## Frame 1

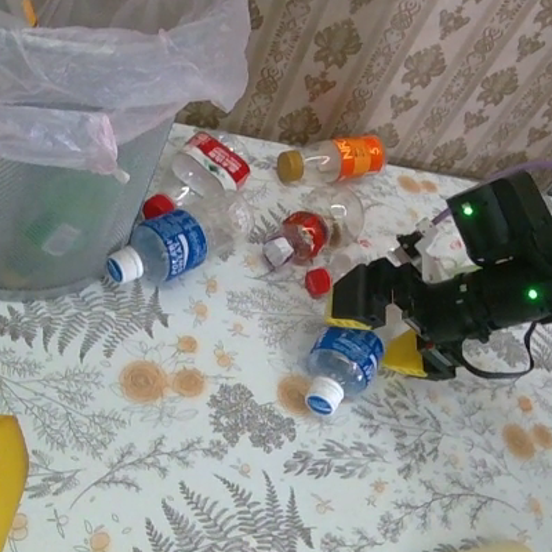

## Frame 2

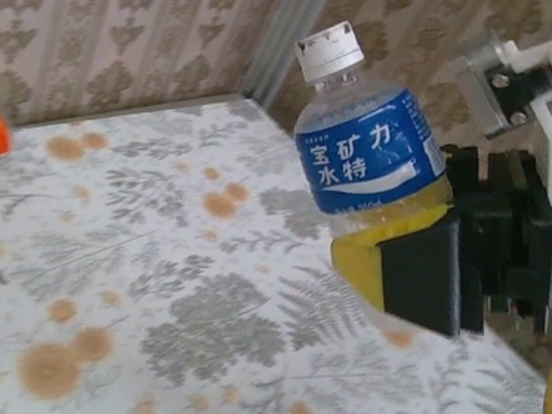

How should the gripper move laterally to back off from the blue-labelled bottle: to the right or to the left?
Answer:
Left.
